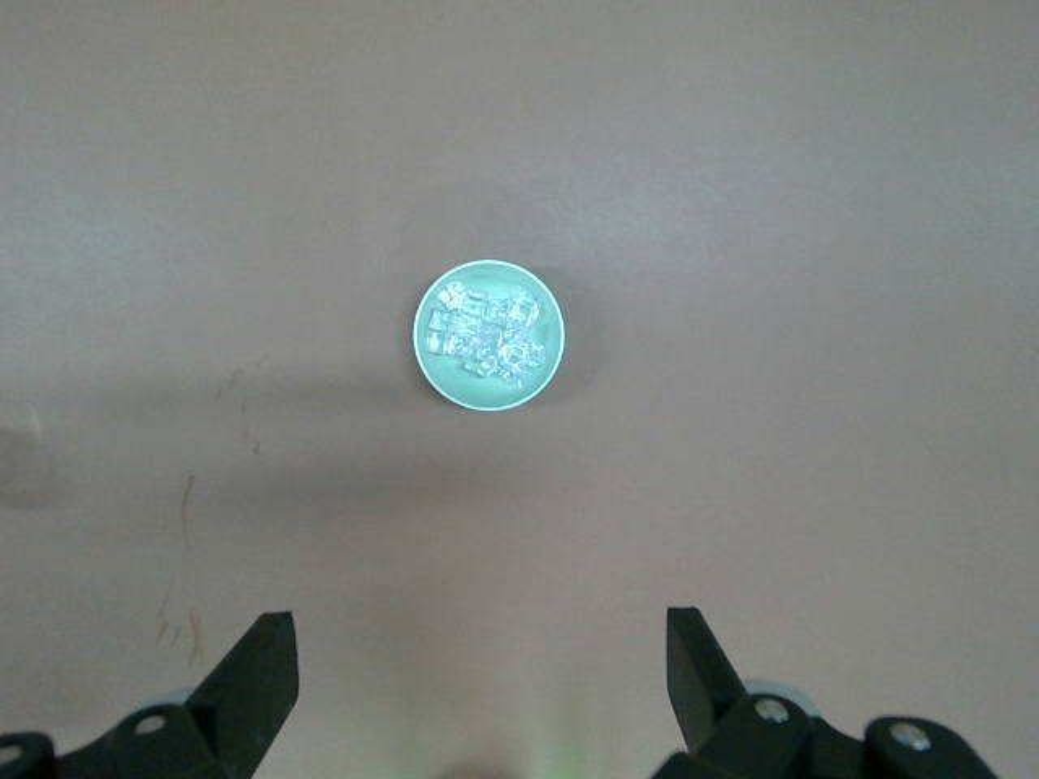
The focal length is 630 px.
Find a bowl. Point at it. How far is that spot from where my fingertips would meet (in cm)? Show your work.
Where the fingertips would meet: pixel (481, 620), depth ≈ 16.4 cm
Bowl: pixel (489, 333), depth ≈ 59.1 cm
Forward = object depth - fingertip depth = 59.1 - 16.4 = 42.7 cm
Right of the fingertips ≈ -2.1 cm
Down from the fingertips ≈ -11.5 cm
Straight-line distance = √(forward² + right² + down²) = √(42.7² + (-2.1)² + (-11.5)²) = 44.3 cm
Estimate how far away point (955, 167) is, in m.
0.586
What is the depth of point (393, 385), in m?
0.620
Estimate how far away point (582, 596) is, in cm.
66.0
